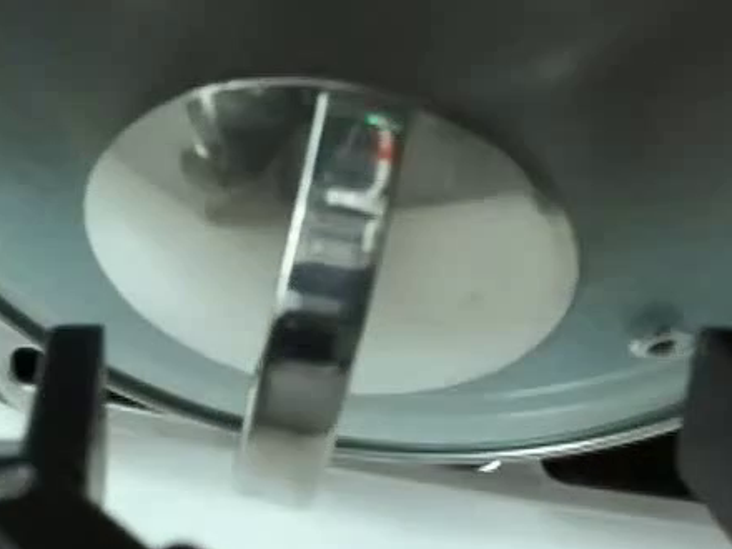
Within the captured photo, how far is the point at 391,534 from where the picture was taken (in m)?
0.460

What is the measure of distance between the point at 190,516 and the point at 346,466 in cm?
6.3

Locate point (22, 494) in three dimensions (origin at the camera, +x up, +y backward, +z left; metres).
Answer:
(-0.021, -0.113, 0.033)

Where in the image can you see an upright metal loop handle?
(325, 272)

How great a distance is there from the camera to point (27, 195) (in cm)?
22.0

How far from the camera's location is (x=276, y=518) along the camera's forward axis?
0.462m

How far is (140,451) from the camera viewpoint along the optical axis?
1.564 ft

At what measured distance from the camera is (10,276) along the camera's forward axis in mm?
233

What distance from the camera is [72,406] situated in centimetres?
13.2

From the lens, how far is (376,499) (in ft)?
1.527

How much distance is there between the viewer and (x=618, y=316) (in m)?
0.230

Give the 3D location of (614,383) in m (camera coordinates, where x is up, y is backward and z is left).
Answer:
(-0.020, -0.242, -0.046)
